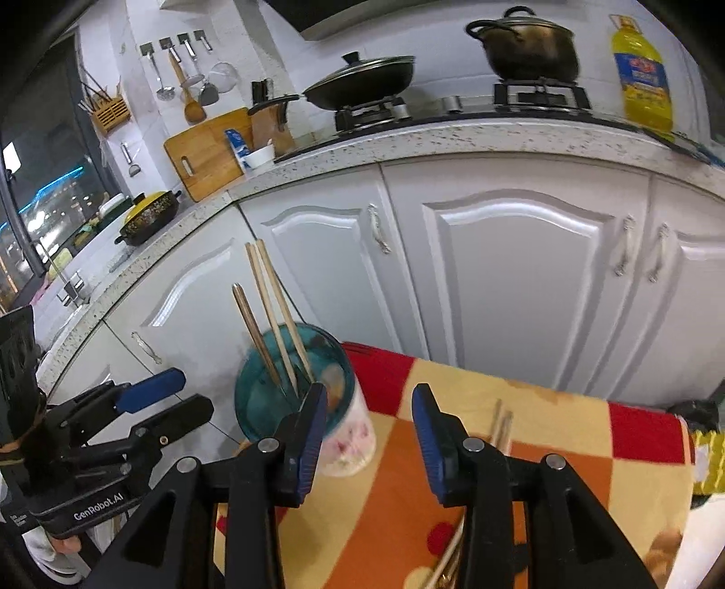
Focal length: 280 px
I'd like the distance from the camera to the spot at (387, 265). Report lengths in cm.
Around 58.5 centimeters.
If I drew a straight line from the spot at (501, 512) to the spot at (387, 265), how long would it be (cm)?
Around 56.0 centimeters.
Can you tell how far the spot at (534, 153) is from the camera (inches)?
Around 10.9 inches.
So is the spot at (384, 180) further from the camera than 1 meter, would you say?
Nope.
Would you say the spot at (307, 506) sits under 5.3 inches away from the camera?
Nope.
